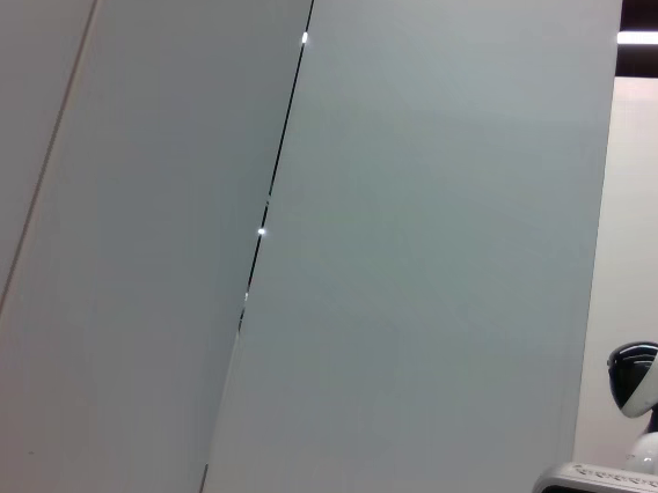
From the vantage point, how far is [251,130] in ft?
2.772

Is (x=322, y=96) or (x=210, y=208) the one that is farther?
(x=322, y=96)

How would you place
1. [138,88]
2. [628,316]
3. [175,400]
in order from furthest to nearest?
[628,316]
[175,400]
[138,88]

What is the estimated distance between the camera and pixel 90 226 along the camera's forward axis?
568 mm

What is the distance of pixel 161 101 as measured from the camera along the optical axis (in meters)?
0.648

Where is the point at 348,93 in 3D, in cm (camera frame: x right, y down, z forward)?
(2.5, -20.3, 93.1)

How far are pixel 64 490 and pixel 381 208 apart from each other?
478 millimetres

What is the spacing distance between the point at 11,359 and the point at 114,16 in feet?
0.915

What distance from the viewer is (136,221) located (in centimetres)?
62.9

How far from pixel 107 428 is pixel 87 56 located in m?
0.322

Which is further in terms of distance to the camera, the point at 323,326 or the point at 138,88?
the point at 323,326

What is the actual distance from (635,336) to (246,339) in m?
2.329

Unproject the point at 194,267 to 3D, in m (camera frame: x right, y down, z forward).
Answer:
(-0.143, 0.023, 0.746)

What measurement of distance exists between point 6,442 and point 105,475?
0.152m

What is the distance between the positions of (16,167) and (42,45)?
88 millimetres

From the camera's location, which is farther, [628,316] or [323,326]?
[628,316]

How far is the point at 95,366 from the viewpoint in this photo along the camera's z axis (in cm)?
59.9

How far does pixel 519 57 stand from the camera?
2.894 ft

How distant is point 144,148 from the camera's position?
62.7 centimetres

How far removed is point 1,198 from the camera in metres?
0.472

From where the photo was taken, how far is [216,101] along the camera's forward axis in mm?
748

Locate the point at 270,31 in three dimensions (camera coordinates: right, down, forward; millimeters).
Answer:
(-72, -263, 863)

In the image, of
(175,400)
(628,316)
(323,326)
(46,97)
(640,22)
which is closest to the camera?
(46,97)
